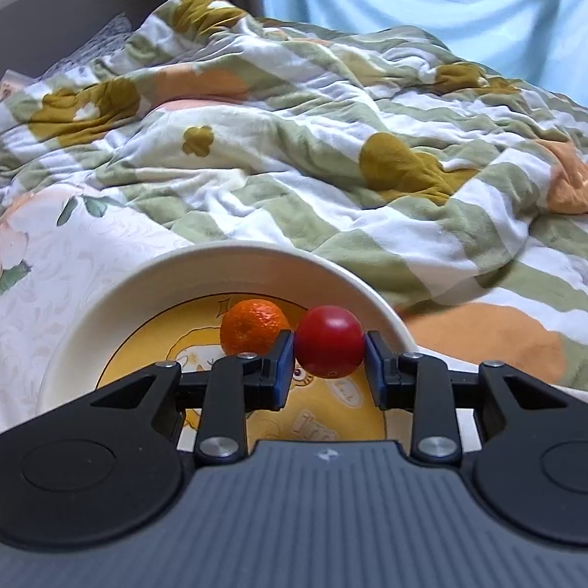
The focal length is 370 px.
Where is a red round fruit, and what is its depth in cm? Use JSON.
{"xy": [328, 339], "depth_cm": 13.0}
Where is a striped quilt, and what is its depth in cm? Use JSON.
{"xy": [521, 229], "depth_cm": 48.1}
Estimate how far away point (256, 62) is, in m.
0.702
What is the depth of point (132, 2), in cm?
105.2
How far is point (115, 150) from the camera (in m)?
0.682
